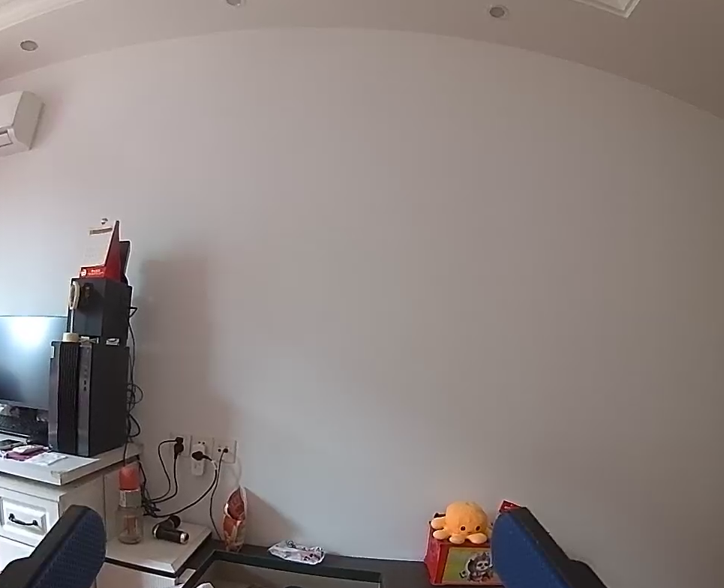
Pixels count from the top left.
Taking depth into account, the low dark cabinet at (410, 587) and the orange plush at (462, 520) are 0.28 m apart.
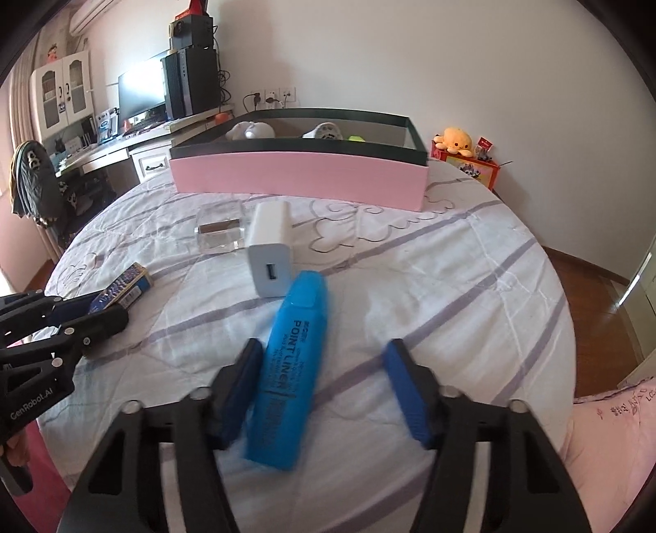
Taking depth into account, the highlighter at (293, 360) and point (194, 126) are 1.23 m apart.
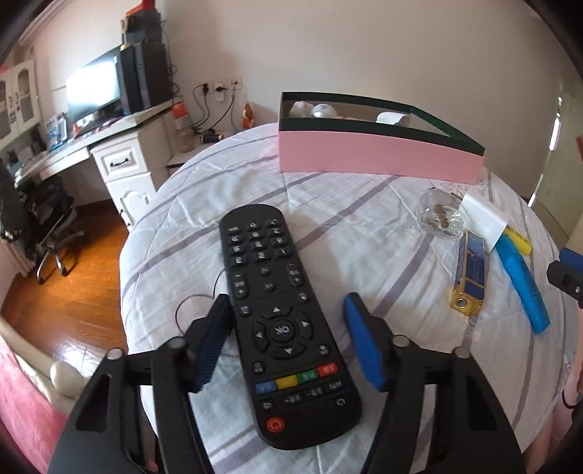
Taking depth into account, the remote at (281, 317) and point (406, 255) are 0.10 m apart.
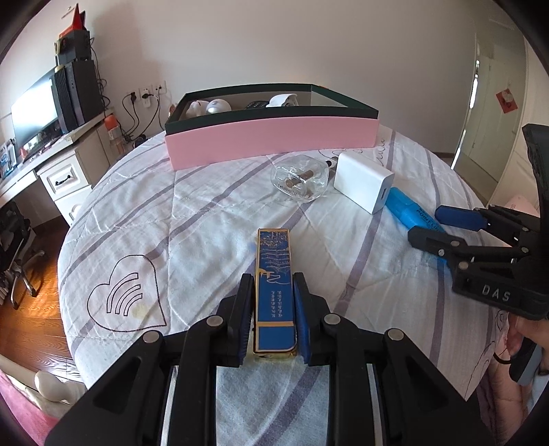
Taking depth into account, point (340, 224) and the bed at (212, 213) are 0.10 m apart.
